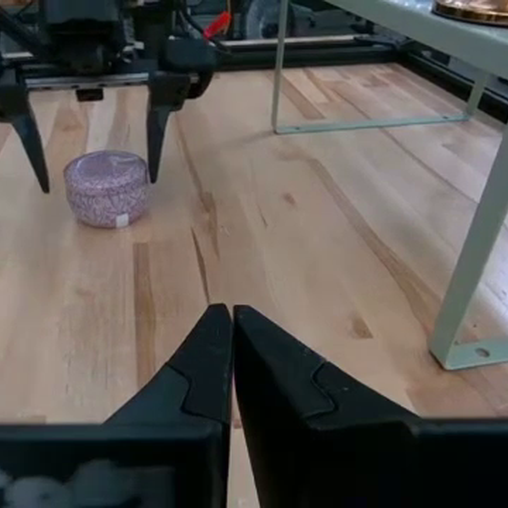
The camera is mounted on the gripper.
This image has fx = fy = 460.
I'm about to grab the squat purple patterned holder. How wide is it? Round it. Reply in plain English.
Answer:
I'd put it at 6 centimeters.
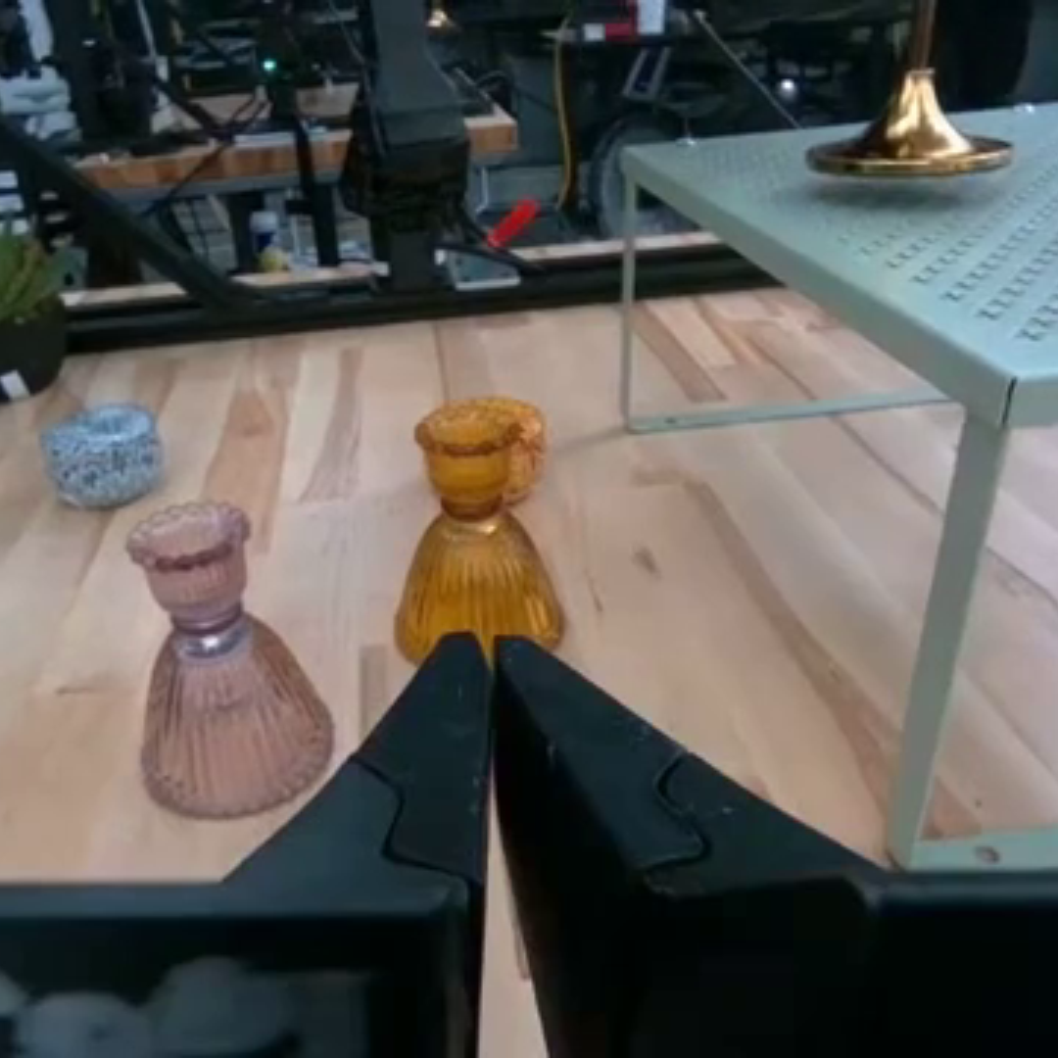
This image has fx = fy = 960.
I'm about to grab the squat blue patterned holder. How wide is it? Round it. Reply in plain English.
Answer:
I'd put it at 6 centimeters.
